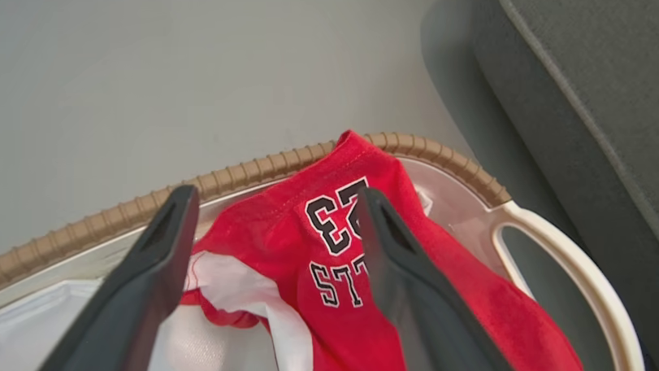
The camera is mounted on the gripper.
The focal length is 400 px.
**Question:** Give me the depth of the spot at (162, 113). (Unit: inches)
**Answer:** 12.7 inches or so.

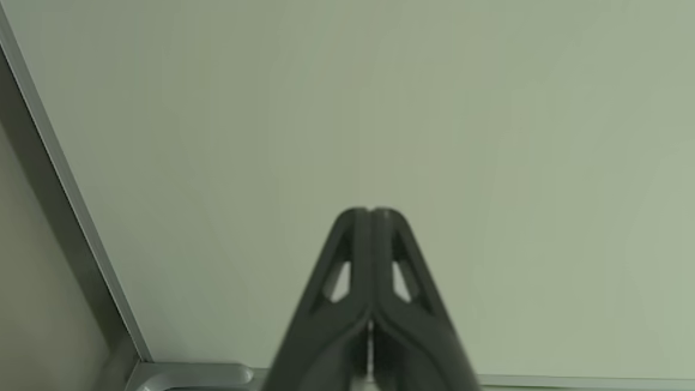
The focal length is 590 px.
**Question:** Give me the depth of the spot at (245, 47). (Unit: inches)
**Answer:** 23.5 inches or so.

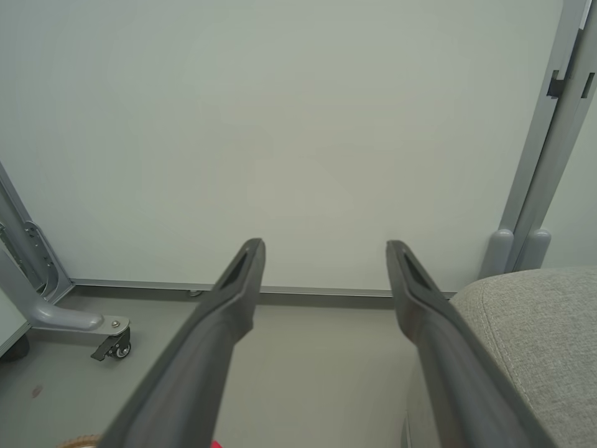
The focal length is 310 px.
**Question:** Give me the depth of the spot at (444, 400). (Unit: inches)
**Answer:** 2.4 inches or so.

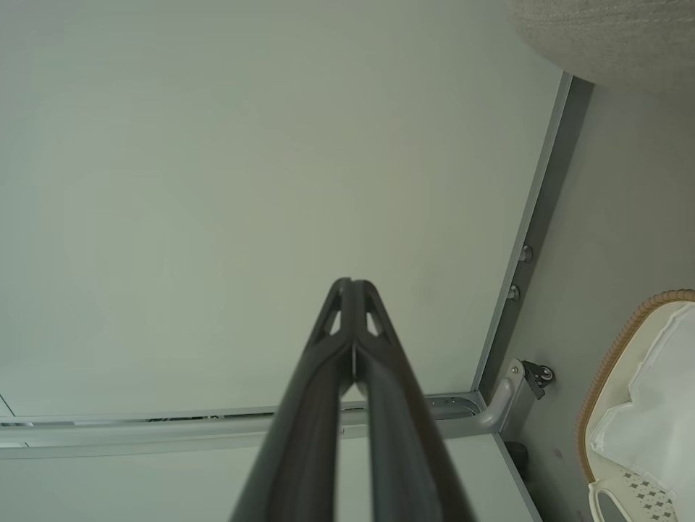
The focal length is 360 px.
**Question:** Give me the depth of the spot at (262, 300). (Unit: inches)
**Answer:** 28.8 inches or so.

